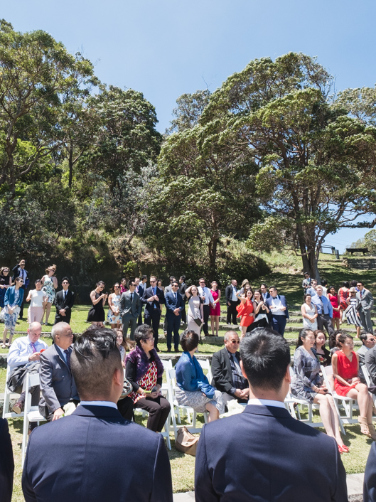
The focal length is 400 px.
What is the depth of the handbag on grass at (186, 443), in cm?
464.5
